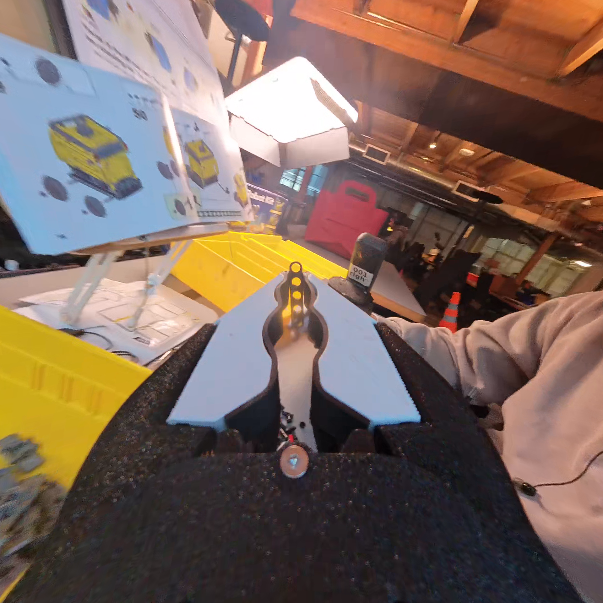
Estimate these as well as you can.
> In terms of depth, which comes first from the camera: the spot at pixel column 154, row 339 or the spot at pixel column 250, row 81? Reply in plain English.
Between the spot at pixel column 154, row 339 and the spot at pixel column 250, row 81, the one that comes first in depth is the spot at pixel column 154, row 339.
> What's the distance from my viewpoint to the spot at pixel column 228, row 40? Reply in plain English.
Along the camera's viewing axis, the spot at pixel column 228, row 40 is 419.2 cm out.
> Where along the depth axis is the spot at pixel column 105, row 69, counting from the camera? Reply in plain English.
The camera sees the spot at pixel column 105, row 69 at a depth of 21.5 cm.
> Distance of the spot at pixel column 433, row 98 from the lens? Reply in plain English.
From where the picture was taken, the spot at pixel column 433, row 98 is about 331.1 cm away.
